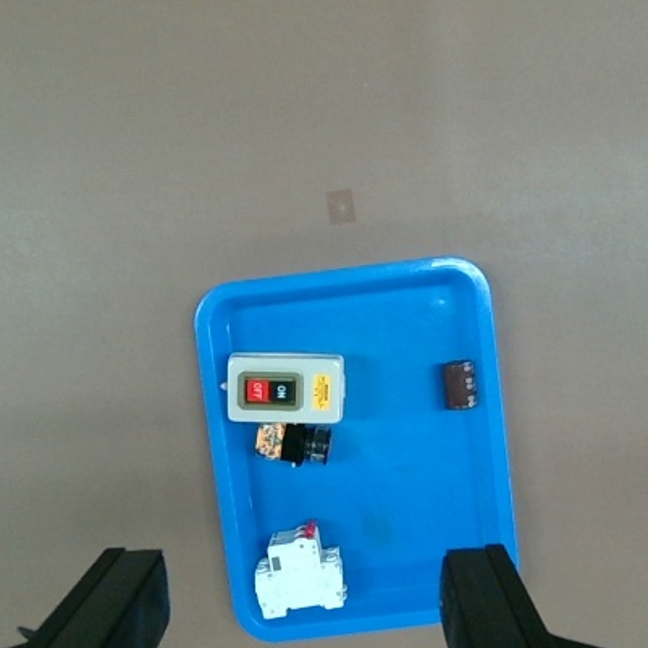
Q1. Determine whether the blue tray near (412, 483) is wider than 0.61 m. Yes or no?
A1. No.

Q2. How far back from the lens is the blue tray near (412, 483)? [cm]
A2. 59.3

